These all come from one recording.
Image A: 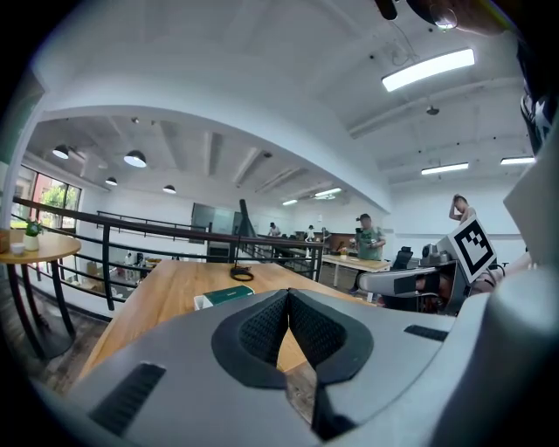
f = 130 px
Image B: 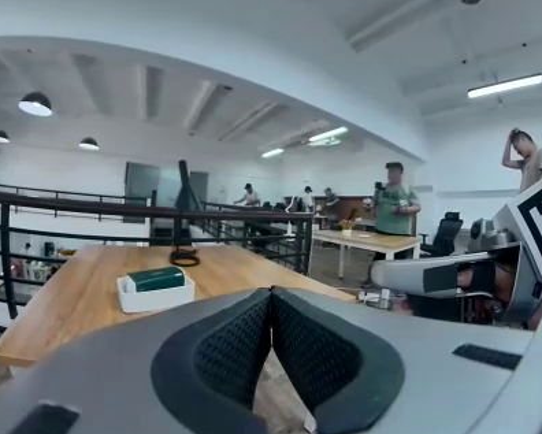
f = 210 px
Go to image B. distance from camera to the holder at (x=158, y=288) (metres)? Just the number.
0.57
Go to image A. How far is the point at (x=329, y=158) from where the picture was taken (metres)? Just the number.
2.10
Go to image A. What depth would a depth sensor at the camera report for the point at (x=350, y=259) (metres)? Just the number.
2.14
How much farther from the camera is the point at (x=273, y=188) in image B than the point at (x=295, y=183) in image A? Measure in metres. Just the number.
1.33
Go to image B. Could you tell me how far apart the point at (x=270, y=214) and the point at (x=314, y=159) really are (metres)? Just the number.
4.99
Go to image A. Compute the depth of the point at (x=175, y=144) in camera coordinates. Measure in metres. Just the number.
3.32
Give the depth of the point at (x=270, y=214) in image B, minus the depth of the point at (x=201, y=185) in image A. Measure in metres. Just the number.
-3.61
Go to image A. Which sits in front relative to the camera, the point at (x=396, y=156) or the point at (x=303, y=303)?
point at (x=303, y=303)
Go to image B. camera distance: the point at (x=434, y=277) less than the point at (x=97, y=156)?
yes
